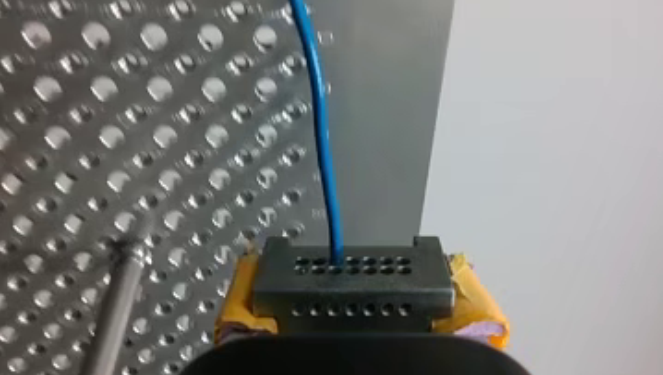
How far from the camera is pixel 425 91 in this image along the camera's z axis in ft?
0.745

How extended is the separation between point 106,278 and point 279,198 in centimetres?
8.6

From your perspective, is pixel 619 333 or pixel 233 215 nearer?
pixel 233 215

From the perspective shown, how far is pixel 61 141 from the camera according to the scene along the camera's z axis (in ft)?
0.716

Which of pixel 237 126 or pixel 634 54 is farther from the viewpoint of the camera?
pixel 634 54

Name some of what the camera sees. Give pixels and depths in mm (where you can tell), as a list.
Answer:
- thin upright post (117,329): 208 mm
- cable (320,115)

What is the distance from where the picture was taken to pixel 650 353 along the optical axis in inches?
53.00

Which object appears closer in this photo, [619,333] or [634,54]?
[634,54]

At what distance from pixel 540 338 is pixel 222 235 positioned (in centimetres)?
120.0

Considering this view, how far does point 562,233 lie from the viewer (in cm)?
113.5

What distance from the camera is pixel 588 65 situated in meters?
0.950

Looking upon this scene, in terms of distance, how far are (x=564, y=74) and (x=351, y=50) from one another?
2.696 feet

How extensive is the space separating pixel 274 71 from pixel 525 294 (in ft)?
3.660

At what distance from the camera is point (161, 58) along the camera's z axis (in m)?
0.208

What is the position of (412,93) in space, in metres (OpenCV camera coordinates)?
(0.033, -0.038, 0.227)

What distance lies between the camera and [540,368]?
1.320 metres

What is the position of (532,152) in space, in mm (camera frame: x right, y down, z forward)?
(373, -65, 1025)

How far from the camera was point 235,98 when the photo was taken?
219 mm
